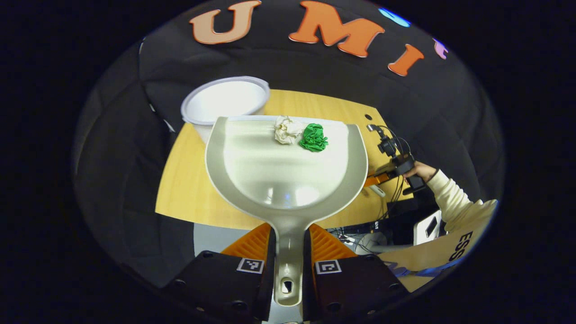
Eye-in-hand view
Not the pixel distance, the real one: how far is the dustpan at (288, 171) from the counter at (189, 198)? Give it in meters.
Around 0.400 meters.
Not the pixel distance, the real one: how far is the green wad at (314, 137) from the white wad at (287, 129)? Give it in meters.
Around 0.035 meters.
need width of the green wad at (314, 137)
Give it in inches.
About 1.4 inches, judging by the image.
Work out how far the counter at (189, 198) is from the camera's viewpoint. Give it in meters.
Estimated at 0.371 meters.
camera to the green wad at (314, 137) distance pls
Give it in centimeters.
Maybe 16.9 centimeters.
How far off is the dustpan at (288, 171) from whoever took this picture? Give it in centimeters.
It's about 16.5 centimeters away.
